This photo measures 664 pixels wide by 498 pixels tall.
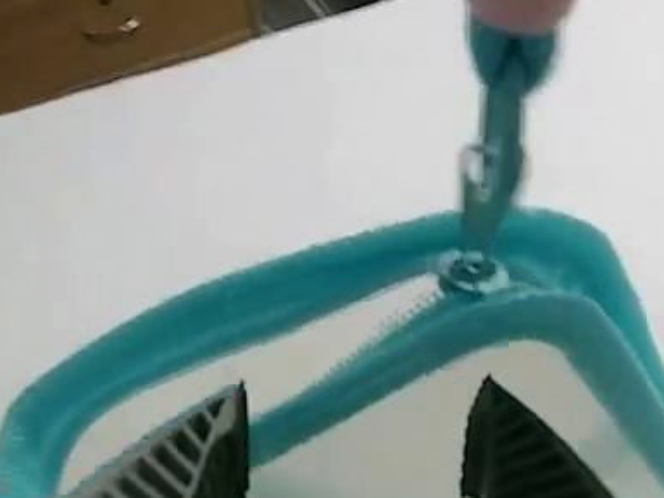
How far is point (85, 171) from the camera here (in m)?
0.421

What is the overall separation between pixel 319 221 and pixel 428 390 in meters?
0.103

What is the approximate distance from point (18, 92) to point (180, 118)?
937 mm

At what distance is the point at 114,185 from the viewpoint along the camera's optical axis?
1.365 feet

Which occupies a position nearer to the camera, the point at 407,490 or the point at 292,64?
the point at 407,490

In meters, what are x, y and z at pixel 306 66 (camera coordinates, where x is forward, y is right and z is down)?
(0.465, -0.015, -0.109)

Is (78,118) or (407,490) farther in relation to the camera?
(78,118)

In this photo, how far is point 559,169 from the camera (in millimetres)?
422

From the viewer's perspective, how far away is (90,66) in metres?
1.290

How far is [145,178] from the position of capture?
41.8 centimetres

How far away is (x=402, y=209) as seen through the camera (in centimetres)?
40.7

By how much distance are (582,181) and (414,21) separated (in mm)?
149

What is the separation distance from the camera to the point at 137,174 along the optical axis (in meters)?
0.420

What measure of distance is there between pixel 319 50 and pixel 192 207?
13.5 cm

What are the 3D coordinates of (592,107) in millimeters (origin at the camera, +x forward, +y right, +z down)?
(446, 143, -78)

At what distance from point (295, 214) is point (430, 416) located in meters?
0.124

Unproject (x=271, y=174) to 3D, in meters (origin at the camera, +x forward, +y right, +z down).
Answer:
(0.420, -0.032, -0.040)

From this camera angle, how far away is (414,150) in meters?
0.428

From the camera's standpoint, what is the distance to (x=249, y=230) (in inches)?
15.72

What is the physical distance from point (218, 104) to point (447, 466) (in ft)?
0.778
